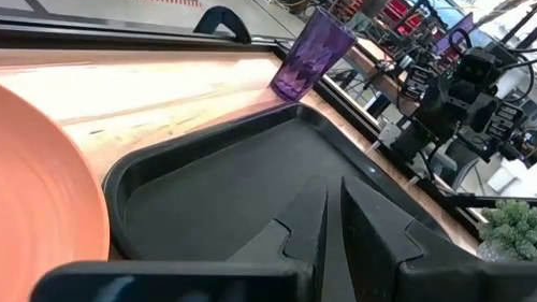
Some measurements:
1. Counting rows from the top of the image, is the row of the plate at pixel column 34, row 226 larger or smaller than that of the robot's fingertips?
larger
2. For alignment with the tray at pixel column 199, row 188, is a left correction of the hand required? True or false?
true
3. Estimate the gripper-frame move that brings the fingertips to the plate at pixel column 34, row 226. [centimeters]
left by 17.5 cm; down by 6.9 cm; forward by 8.0 cm
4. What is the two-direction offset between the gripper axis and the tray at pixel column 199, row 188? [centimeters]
left by 10.9 cm; down by 10.2 cm
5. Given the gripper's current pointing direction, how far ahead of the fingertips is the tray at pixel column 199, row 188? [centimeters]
approximately 18.6 cm
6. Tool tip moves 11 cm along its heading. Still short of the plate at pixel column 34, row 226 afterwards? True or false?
false
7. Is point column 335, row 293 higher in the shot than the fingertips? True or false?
false
